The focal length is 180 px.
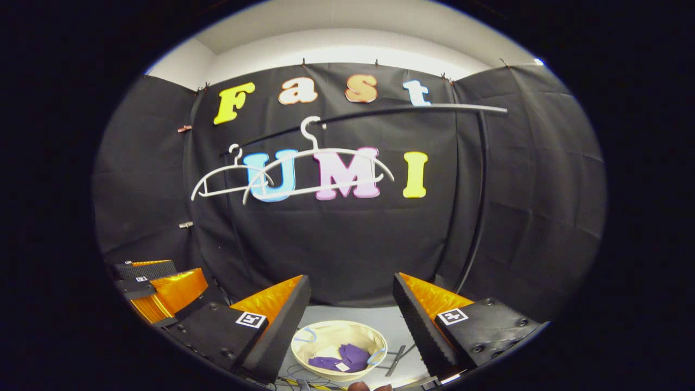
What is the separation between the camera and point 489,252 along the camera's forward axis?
0.796 meters

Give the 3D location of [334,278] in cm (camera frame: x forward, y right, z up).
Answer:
(103.0, -9.6, -58.4)

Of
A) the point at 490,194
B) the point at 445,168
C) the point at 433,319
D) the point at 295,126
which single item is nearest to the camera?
the point at 433,319

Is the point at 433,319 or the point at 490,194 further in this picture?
the point at 490,194

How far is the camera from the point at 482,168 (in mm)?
241

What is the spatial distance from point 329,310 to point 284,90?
1731 millimetres

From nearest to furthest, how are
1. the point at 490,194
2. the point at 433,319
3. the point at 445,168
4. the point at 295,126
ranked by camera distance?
the point at 433,319, the point at 295,126, the point at 490,194, the point at 445,168

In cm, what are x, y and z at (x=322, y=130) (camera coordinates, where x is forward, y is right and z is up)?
(87.3, -14.5, 42.8)

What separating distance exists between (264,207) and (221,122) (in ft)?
2.211

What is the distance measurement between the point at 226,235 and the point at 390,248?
1.057 metres

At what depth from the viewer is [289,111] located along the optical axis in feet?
2.702

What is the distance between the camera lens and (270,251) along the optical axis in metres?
0.950

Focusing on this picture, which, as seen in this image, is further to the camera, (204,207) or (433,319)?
(204,207)

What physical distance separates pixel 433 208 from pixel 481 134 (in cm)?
90.5

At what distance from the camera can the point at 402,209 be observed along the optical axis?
3.314 ft

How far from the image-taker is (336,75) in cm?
81.5

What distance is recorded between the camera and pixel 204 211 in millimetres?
819

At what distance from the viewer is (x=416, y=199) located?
3.329 feet

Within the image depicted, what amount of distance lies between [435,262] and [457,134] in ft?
3.577

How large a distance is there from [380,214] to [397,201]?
0.138 metres

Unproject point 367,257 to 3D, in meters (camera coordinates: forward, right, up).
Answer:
(1.032, 0.115, -0.409)

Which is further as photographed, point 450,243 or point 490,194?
point 450,243

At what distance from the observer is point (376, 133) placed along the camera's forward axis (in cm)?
91.4
